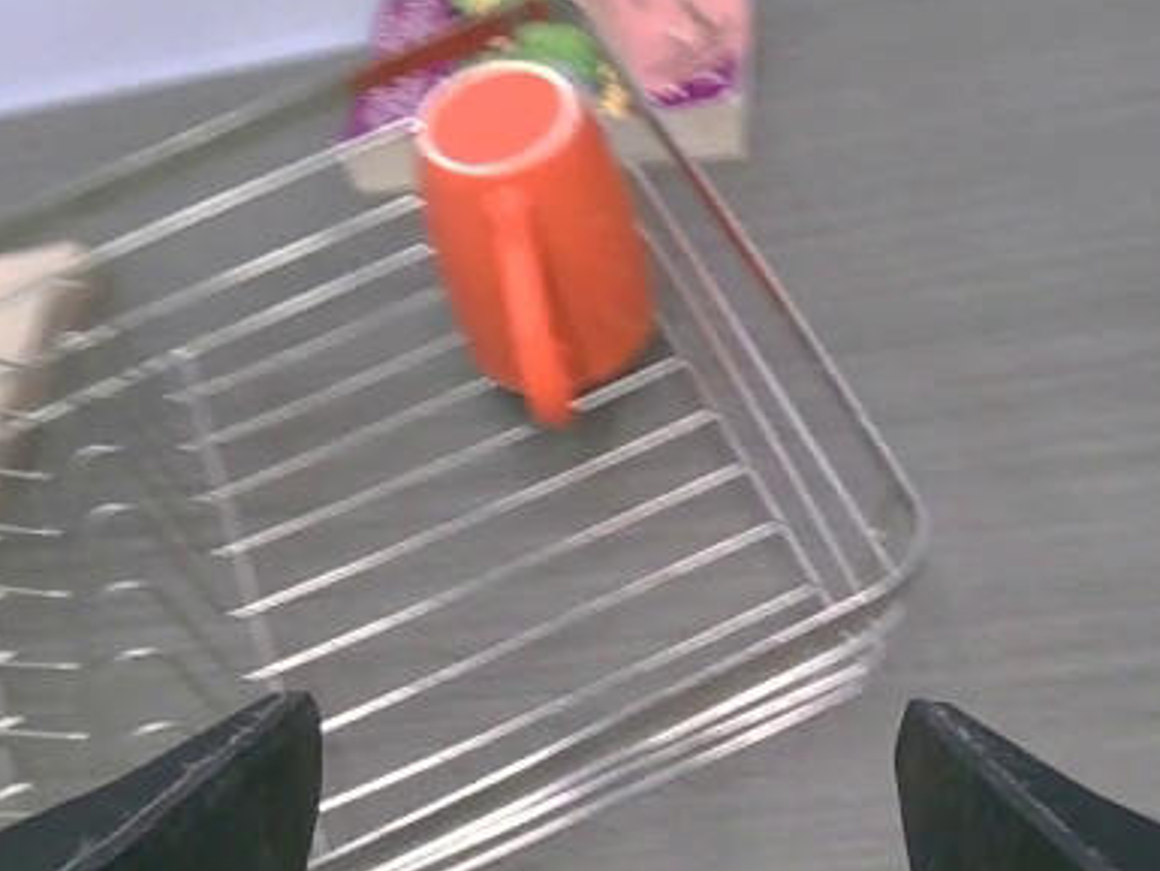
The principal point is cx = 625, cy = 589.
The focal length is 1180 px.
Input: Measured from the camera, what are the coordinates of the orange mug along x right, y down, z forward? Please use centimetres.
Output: [-3.0, -11.9, 40.5]
